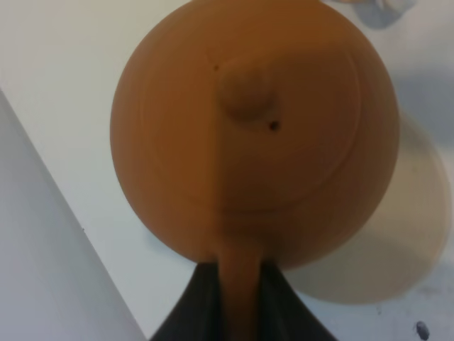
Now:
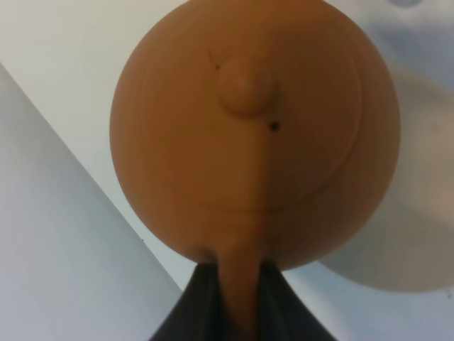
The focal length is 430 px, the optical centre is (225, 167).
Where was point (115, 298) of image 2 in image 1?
[41, 284]
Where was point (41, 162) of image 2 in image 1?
out of view
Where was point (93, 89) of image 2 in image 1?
[55, 59]
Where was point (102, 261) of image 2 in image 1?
[33, 242]
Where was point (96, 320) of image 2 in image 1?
[17, 304]
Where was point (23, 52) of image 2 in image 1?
out of view
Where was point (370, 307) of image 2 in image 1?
hidden
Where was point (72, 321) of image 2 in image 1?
out of view
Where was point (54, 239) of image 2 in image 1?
out of view
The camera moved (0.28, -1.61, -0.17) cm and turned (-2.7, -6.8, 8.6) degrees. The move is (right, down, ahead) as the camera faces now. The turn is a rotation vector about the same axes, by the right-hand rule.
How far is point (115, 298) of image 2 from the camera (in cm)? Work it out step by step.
Match in image 1: (41, 284)
Lens distortion: small
Without the rotation = (41, 284) rotated by (2.7, 6.8, -8.6) degrees = (117, 279)
Parallax in y = 279 − 298 = -19 px
Pixels from centre = 279 − 167 = 112 px
Depth = (focal length × move down − pixels from centre × move ahead) ÷ parallax = (430 × (-1.61) − 112 × (-0.17)) ÷ (-19) = (-692.3 − (-19.04)) ÷ (-19) = -673.26 ÷ (-19) = 35.4 cm
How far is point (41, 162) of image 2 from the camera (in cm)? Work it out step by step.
Match in image 1: out of view, so can't triangulate
Estimated depth ≈ 33.9 cm
